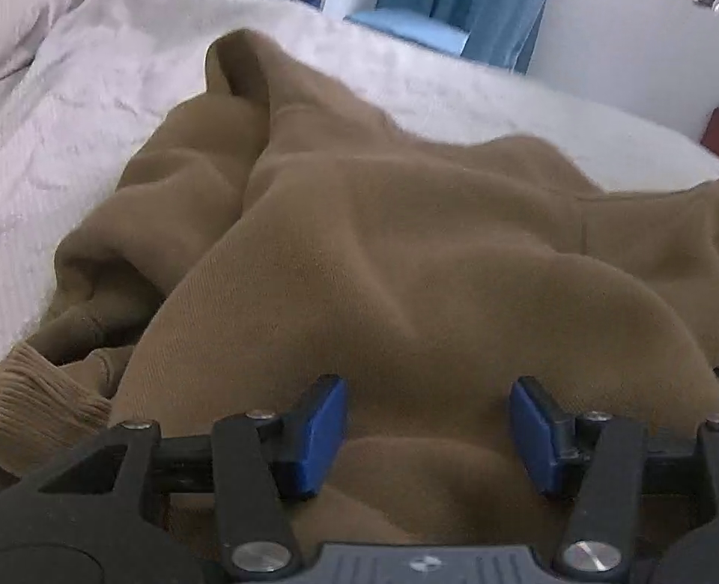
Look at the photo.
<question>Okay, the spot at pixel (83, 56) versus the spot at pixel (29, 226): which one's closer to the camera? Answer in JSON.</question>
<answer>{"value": "spot at pixel (29, 226)"}</answer>
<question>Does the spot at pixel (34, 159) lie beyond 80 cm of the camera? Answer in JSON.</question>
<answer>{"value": false}</answer>
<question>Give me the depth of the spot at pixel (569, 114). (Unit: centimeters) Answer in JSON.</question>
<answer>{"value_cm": 60.3}</answer>
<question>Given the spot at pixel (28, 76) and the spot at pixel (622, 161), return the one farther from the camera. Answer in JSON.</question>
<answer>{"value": "spot at pixel (622, 161)"}</answer>
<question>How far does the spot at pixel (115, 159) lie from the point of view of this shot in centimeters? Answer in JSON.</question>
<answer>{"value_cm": 36.2}</answer>
